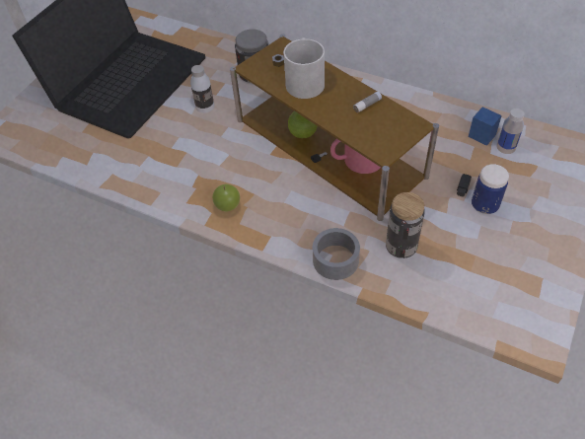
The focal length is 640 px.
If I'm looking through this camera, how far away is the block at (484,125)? 1.46 m
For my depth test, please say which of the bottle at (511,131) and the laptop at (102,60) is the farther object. the laptop
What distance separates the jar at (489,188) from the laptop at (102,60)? 1.06 m
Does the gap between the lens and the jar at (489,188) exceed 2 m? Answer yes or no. no
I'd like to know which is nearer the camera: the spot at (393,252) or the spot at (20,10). the spot at (393,252)
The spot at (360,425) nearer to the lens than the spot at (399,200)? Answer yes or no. no
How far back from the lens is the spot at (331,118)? 1.34 m
